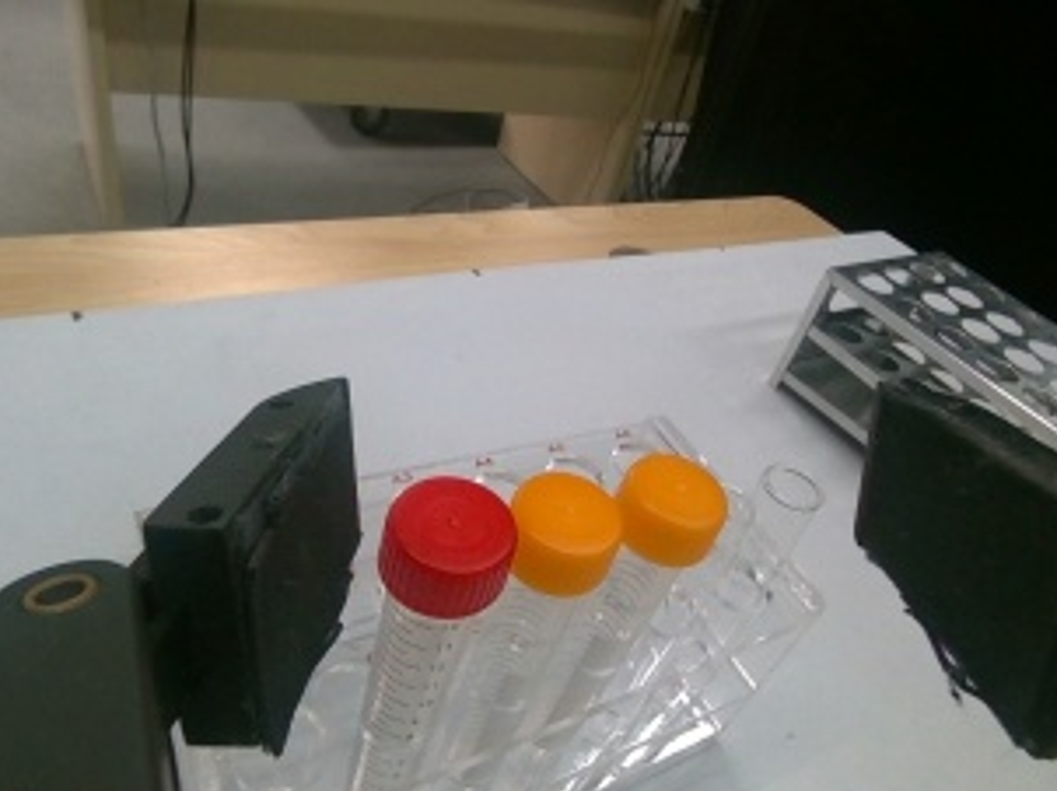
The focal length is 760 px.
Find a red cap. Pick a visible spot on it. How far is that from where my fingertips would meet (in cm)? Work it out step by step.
Where the fingertips would meet: at (599, 434), depth ≈ 11.2 cm
Red cap: at (446, 551), depth ≈ 11.4 cm
Forward = object depth - fingertip depth = 11.4 - 11.2 = 0.2 cm
Right of the fingertips ≈ -2.3 cm
Down from the fingertips ≈ 1.8 cm
Total distance = √(forward² + right² + down²) = √(0.2² + (-2.3)² + 1.8²) = 2.9 cm
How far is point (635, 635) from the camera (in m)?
0.17
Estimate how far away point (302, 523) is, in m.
0.08
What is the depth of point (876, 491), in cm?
9.7
